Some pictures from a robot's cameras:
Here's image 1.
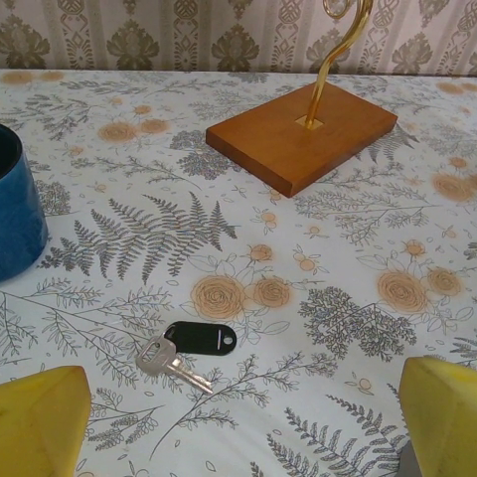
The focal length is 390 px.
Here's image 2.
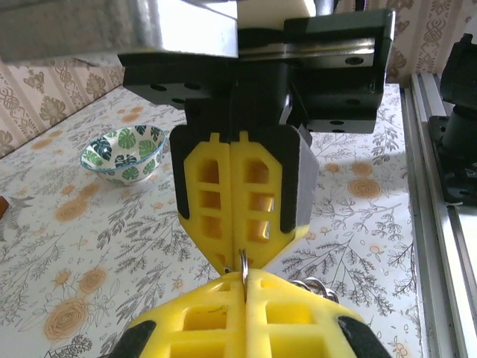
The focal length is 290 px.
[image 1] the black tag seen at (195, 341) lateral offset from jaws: Left by 3 centimeters
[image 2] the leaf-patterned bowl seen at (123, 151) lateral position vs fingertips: Left by 19 centimeters
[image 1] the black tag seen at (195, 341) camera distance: 26 centimeters
